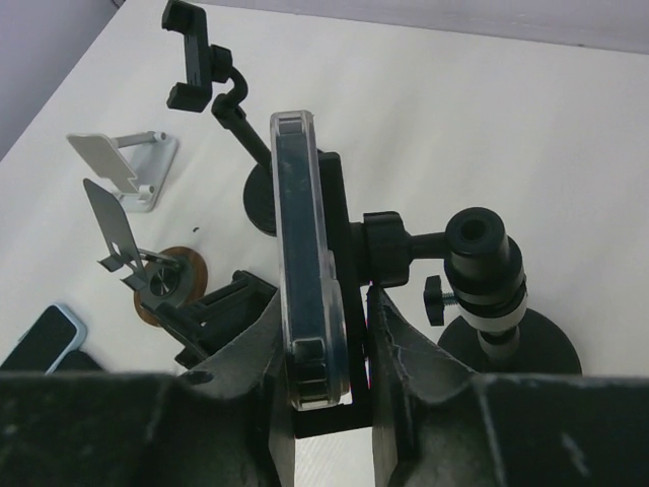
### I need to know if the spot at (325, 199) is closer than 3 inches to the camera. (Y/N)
N

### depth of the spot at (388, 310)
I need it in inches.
~4.5 inches

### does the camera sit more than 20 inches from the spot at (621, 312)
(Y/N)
N

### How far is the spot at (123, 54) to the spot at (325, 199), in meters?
~0.747 meters

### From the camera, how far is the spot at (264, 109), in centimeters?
~56.7 centimeters

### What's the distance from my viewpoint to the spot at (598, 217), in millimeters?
~373 millimeters

